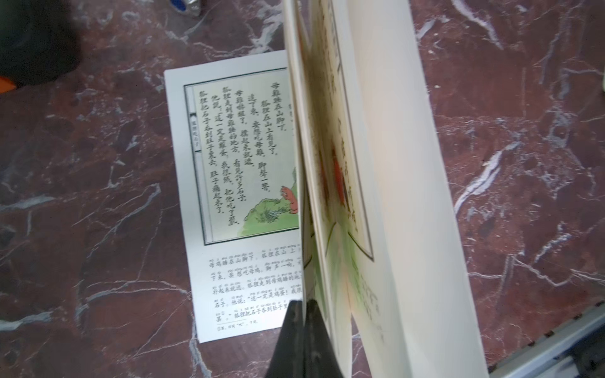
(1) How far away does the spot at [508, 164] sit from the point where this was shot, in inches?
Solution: Close to 10 inches.
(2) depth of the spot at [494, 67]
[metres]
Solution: The depth is 0.26 metres.
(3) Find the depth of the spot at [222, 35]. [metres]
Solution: Roughly 0.23 metres.
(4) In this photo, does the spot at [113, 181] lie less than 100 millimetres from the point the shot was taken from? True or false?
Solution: False
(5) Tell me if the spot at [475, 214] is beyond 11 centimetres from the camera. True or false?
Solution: True
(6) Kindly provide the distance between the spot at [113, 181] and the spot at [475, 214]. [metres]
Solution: That's roughly 0.40 metres.
